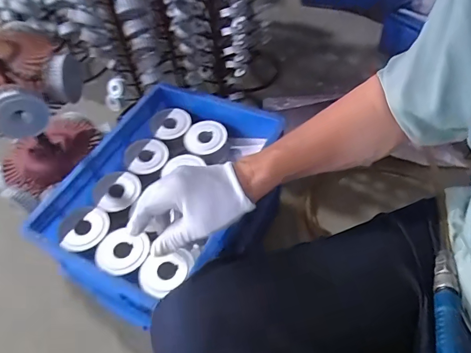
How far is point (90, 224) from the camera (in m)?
0.605
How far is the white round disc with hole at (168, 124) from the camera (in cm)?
75.3
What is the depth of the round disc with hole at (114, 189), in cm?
66.0
